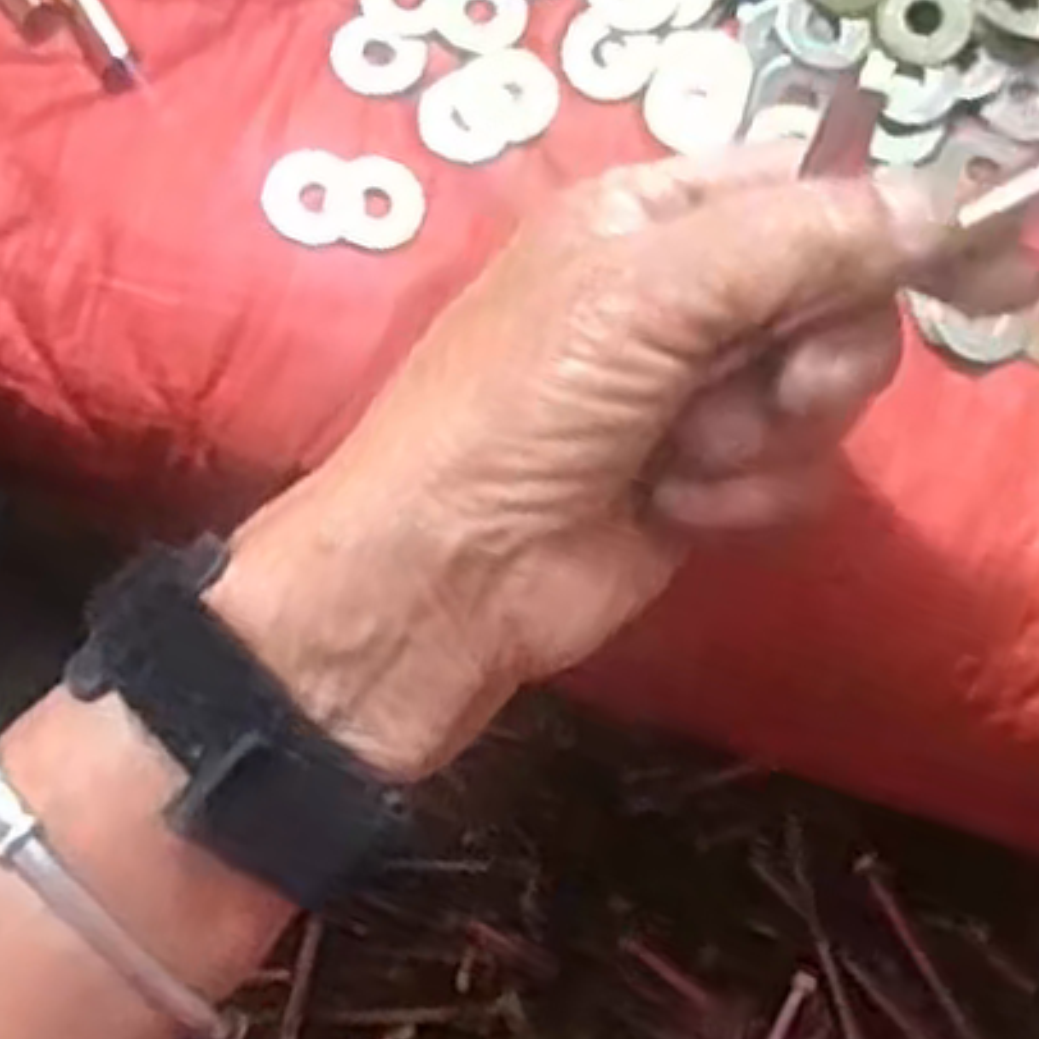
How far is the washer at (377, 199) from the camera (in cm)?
39.8
